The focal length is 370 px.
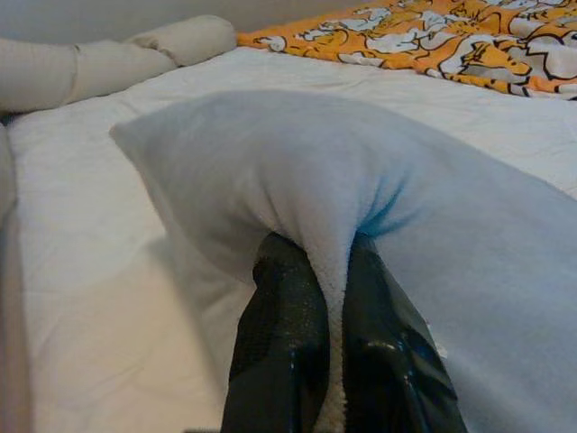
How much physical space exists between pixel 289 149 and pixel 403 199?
3.6 centimetres

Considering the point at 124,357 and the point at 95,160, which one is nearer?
the point at 124,357

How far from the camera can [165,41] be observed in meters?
1.005

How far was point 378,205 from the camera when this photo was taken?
9.4 centimetres

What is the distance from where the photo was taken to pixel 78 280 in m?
0.376

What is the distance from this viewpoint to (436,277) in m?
0.100

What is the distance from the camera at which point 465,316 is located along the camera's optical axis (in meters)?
0.092

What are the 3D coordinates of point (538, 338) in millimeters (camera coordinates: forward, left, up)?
(86, -58, -28)

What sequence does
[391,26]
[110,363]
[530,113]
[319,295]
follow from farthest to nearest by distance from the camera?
[391,26] > [530,113] > [110,363] > [319,295]

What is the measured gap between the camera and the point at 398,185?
106 mm

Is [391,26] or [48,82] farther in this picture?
[391,26]

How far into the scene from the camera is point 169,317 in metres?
0.322

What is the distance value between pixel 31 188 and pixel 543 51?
2.957 ft

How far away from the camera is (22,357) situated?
0.999 feet

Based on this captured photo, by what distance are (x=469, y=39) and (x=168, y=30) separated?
0.785m

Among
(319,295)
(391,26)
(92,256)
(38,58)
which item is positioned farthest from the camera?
(391,26)

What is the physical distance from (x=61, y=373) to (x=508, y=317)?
323 millimetres

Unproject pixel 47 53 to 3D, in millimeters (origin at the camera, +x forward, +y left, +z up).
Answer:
(858, 576, 387)

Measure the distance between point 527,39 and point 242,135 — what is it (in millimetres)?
867

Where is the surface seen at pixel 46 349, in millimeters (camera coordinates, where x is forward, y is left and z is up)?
(309, 208, -111)

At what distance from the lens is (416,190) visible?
0.363ft

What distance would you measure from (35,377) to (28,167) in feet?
1.523

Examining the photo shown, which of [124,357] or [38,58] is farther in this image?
[38,58]
